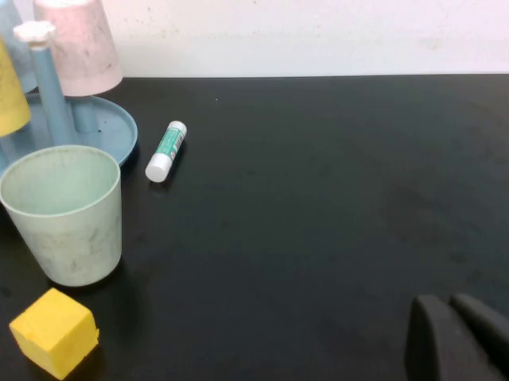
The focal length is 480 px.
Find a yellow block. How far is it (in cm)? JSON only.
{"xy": [56, 332], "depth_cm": 28.1}
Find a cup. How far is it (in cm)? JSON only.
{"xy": [60, 190], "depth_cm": 34.7}
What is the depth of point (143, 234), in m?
0.389
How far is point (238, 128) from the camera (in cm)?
51.6
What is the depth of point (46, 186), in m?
0.339
